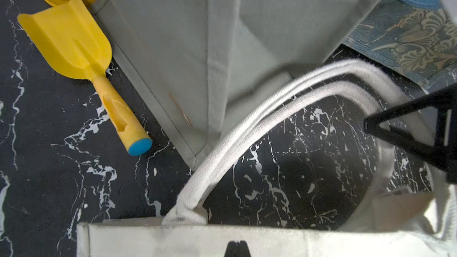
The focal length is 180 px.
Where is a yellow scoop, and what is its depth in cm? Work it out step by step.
Pixel: (65, 33)
Opposite edges: (48, 8), (146, 150)
Size in the image = sqrt((146 - 48)**2 + (150 - 8)**2) = 173 px
Real size ~ 18.1 cm
Distance from the camera = focal length * real size / size in the image = 180 * 18.1 / 173 = 18.8 cm
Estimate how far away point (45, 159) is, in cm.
19.2
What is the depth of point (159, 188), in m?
0.204
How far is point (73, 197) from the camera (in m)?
0.189
